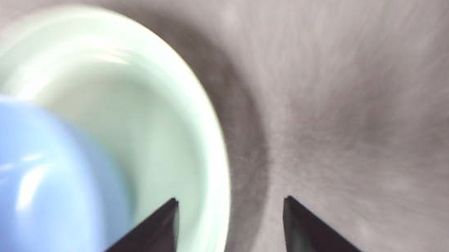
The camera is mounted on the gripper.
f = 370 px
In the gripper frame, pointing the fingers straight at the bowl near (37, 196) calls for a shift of 11.6 cm left and 5.0 cm down.
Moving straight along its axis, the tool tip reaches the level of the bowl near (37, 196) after 8.6 cm.
